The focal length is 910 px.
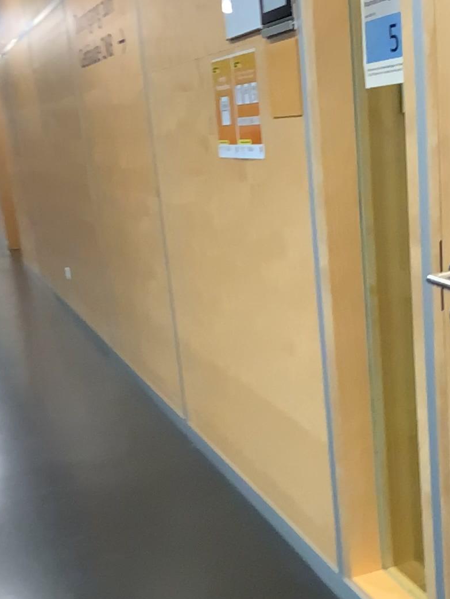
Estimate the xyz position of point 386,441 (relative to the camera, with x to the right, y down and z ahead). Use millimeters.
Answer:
(439, 387, 2461)

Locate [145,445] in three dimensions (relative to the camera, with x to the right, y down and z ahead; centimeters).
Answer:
(-35, 65, 400)

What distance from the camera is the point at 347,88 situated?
7.34 ft

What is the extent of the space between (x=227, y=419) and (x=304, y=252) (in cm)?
113

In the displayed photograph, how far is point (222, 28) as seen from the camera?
271 cm

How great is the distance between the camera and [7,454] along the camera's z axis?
4042 mm

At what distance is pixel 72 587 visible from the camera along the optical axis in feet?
9.19

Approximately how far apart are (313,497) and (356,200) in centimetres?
90

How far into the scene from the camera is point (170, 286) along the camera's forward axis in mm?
3852

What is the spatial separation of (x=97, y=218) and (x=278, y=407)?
2464 millimetres

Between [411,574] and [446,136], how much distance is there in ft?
3.99

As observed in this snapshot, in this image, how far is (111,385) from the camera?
4905 mm

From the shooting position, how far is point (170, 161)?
3.58 meters

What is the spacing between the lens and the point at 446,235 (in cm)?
178

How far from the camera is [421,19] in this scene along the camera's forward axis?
173 centimetres

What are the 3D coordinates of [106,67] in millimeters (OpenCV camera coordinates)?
(-568, -1110, 4503)
